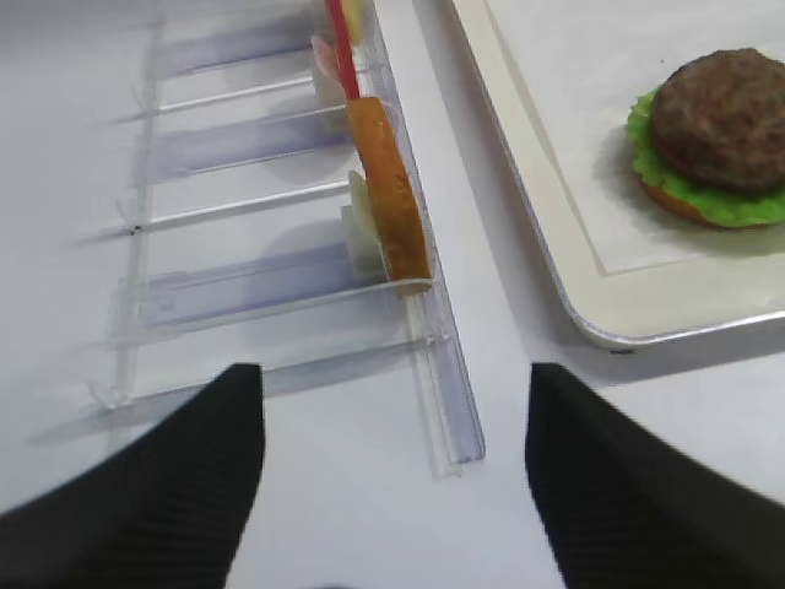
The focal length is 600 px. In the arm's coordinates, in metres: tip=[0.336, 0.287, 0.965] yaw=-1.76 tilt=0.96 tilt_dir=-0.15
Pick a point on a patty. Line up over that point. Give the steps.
Patty: at (718, 111)
Spot straight below the gripper: (417, 544)
Error right in the image ≈ 0.165 m
Error up in the image ≈ 0.200 m
Image right, in the arm's axes = (cos(yaw), sin(yaw)) = (cos(-1.76), sin(-1.76)) = (-0.188, -0.982)
Image up, in the arm's axes = (-sin(yaw), cos(yaw)) = (0.982, -0.188)
Move = error right × image right + error up × image up = 0.165 × (-0.188, -0.982) + 0.200 × (0.982, -0.188) = (0.165, -0.200) m
New position = tip + move = (0.336, 0.287) + (0.165, -0.200) = (0.501, 0.087) m
Distance to move = √(0.165² + (-0.200)²) = 0.259 m
Lined up before the move (within 0.02 m)? 0.259 ≥ 0.02, so no
